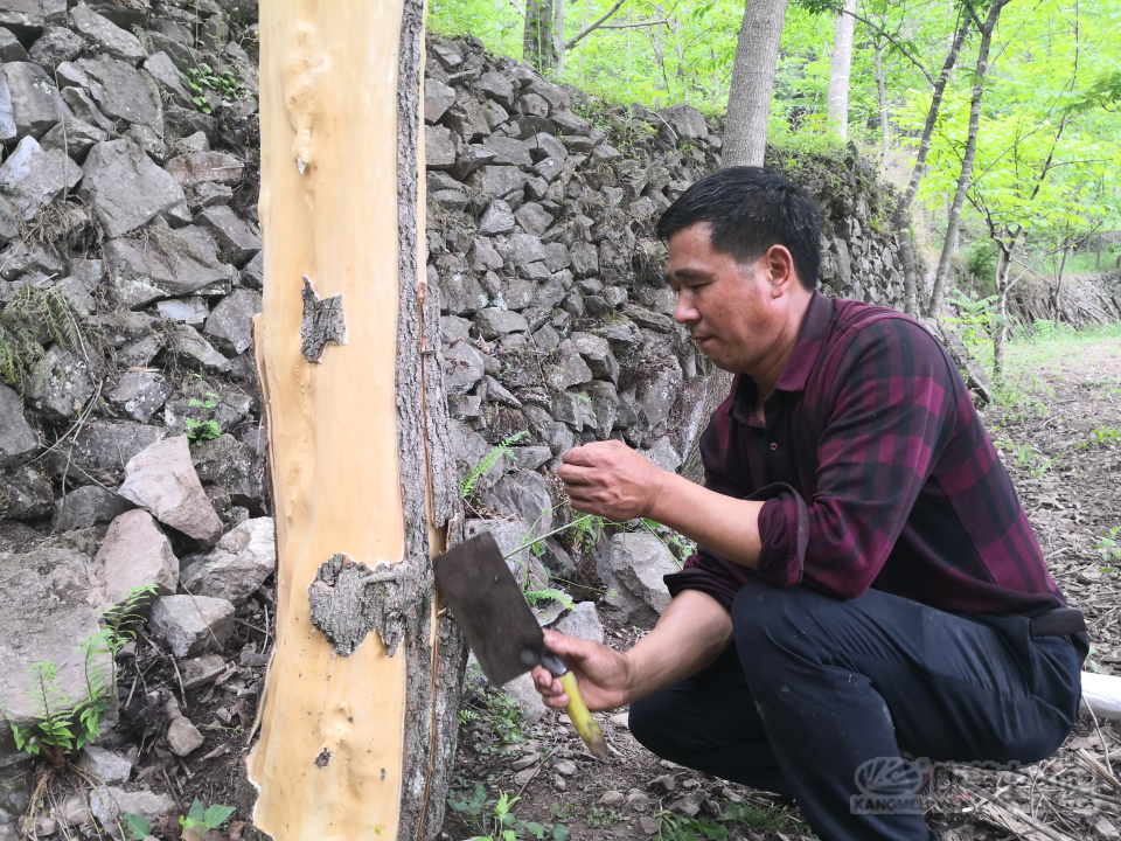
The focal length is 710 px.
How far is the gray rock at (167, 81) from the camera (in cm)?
354.9
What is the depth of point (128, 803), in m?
1.883
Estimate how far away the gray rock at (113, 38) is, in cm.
340.0
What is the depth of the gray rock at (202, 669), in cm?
225.2
